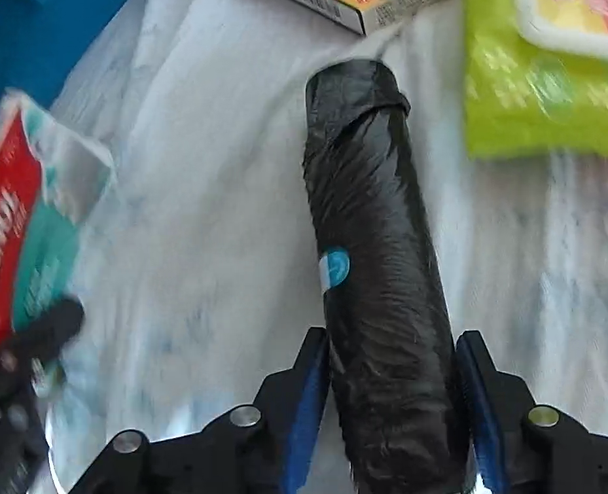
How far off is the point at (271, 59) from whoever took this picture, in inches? The depth is 6.7 inches.
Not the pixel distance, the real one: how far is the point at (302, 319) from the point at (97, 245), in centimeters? Best guess: 10.1 centimeters.
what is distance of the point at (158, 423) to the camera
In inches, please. 4.8 inches from the camera.
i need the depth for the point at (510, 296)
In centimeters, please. 10.8 centimeters, roughly.
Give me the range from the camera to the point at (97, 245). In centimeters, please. Maybe 16.0 centimeters.
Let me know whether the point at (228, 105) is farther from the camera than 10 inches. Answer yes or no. no
